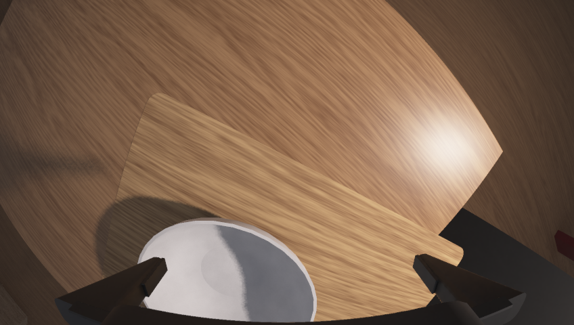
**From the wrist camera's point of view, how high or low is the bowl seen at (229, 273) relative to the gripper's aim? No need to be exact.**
11 centimeters down.

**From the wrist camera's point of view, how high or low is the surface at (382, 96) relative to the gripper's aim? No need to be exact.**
8 centimeters up.

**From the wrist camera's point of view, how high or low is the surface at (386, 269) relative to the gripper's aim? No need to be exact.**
12 centimeters down.

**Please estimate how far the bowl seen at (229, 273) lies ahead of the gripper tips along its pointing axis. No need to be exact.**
15 centimeters.

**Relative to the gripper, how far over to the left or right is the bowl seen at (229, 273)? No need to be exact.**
7 centimeters to the left.

